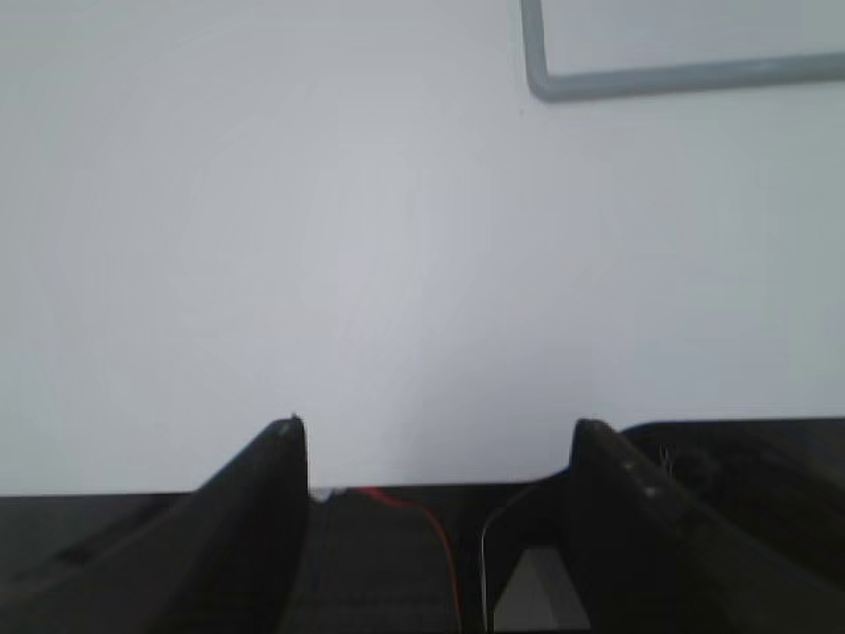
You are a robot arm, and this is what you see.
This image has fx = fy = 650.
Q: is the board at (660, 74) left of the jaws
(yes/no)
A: No.
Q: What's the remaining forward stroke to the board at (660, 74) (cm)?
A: 22
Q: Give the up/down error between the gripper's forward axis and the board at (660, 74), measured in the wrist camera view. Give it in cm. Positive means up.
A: +6
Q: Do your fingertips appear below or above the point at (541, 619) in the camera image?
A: Above.
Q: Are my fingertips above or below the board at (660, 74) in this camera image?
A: Below.
